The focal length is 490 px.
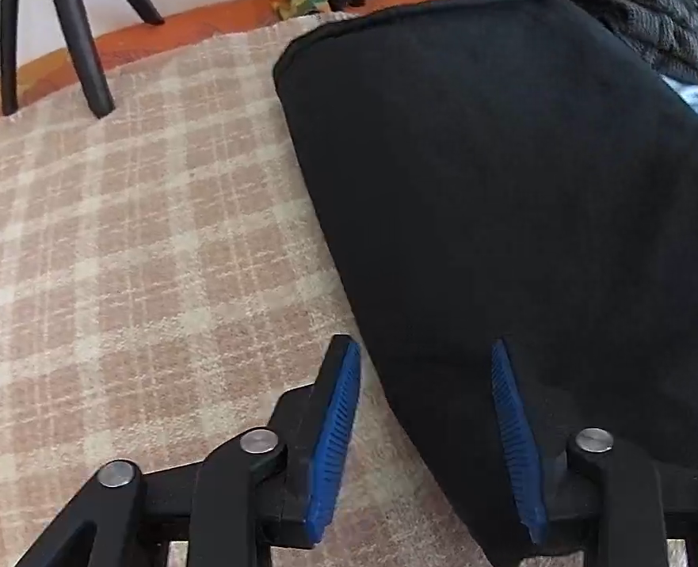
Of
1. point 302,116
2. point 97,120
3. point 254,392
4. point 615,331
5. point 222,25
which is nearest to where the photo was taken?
point 615,331

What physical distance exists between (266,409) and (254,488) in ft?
0.297

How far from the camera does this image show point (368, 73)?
20.3 cm

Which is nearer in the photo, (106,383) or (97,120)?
(106,383)

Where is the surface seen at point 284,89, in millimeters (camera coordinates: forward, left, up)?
(219, 33, 91)

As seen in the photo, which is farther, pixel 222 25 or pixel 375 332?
pixel 222 25

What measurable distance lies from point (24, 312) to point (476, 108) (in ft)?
0.714

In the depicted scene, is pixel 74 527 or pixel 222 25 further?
pixel 222 25

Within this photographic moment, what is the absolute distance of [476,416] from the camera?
0.453 ft

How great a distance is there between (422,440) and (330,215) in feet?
0.302

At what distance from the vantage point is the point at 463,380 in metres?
0.145

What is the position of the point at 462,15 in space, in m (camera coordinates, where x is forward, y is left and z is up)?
(0.214, -0.054, 0.135)

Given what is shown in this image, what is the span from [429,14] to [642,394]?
0.655 ft

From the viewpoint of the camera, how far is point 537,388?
8.8 centimetres

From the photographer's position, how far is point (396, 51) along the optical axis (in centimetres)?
20.7

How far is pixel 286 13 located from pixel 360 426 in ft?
0.956

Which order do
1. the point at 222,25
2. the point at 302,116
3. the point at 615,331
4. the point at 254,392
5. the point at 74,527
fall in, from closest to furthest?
the point at 74,527, the point at 615,331, the point at 254,392, the point at 302,116, the point at 222,25

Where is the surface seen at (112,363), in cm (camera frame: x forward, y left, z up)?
(17.0, 9.1, -3.2)

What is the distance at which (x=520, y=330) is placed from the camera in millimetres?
149

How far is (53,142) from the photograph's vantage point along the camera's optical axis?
244 mm

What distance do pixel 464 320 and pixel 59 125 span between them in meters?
0.261

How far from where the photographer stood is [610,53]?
0.191m

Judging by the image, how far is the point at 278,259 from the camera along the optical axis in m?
0.195
